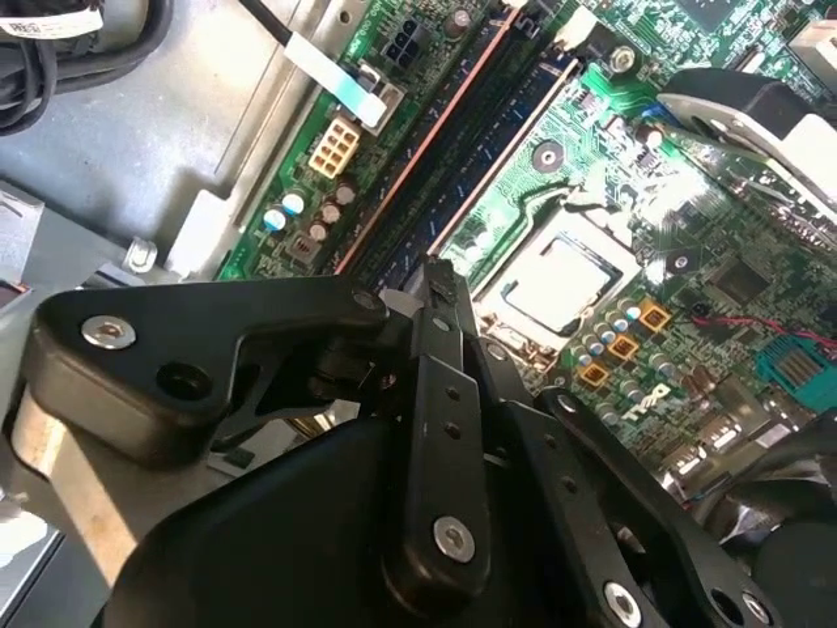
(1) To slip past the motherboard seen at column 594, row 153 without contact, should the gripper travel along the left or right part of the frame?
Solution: Left
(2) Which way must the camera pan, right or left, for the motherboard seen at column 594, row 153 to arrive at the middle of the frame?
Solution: Right
